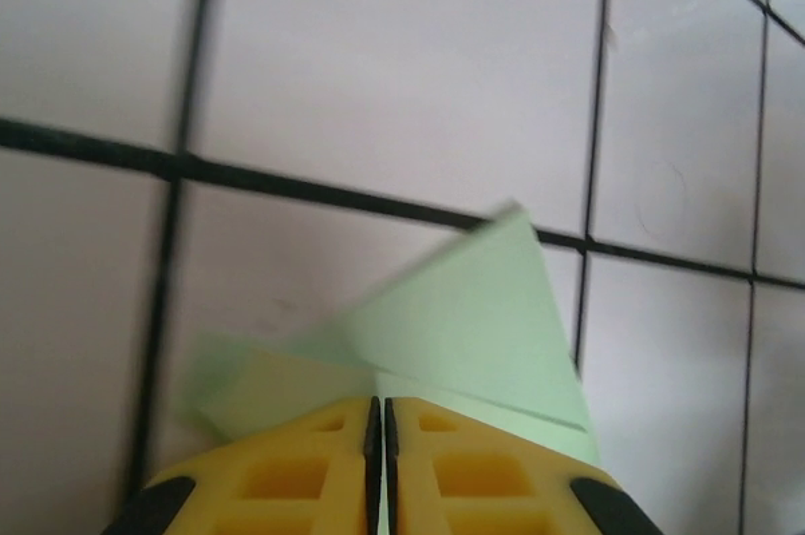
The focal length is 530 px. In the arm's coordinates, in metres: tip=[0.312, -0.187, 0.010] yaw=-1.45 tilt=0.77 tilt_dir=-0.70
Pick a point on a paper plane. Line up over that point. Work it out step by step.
Paper plane: at (470, 320)
Where the gripper would land: (370, 415)
Offset right in the picture ≈ 0.025 m
Offset up in the picture ≈ 0.016 m
Picture right, in the arm's axes = (cos(yaw), sin(yaw)) = (cos(-1.45), sin(-1.45)) = (0.121, -0.993)
Picture up, in the arm's axes = (-sin(yaw), cos(yaw)) = (0.993, 0.121)
Move = offset right × picture right + offset up × picture up = 0.025 × (0.121, -0.993) + 0.016 × (0.993, 0.121) = (0.019, -0.023) m
Goal = tip + move = (0.312, -0.187) + (0.019, -0.023) = (0.331, -0.210) m
Distance to move = √(0.019² + (-0.023)²) = 0.030 m
Lined up before the move (within 0.02 m)? 0.030 ≥ 0.02, so no
